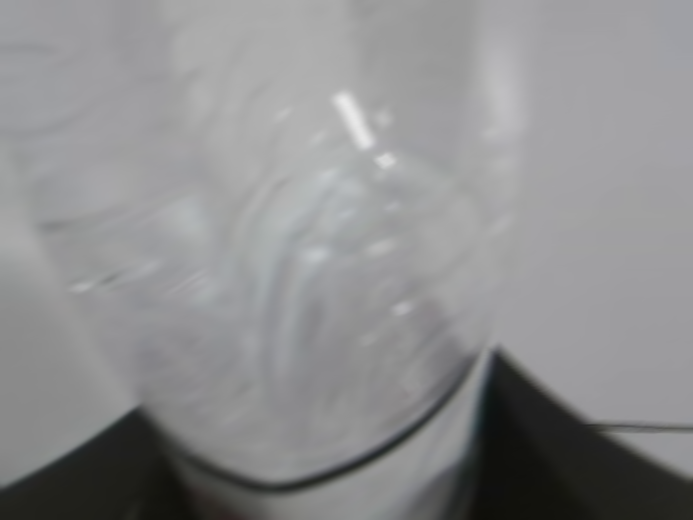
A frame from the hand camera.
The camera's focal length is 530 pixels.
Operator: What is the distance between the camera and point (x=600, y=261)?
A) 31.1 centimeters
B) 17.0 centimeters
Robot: A
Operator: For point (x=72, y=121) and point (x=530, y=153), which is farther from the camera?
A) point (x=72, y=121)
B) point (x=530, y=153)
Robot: B
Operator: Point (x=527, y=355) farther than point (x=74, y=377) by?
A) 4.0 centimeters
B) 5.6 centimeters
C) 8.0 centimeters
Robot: C
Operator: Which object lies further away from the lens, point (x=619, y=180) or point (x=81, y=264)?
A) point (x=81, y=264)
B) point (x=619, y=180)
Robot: B
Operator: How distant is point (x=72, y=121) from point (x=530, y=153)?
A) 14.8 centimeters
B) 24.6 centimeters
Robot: B
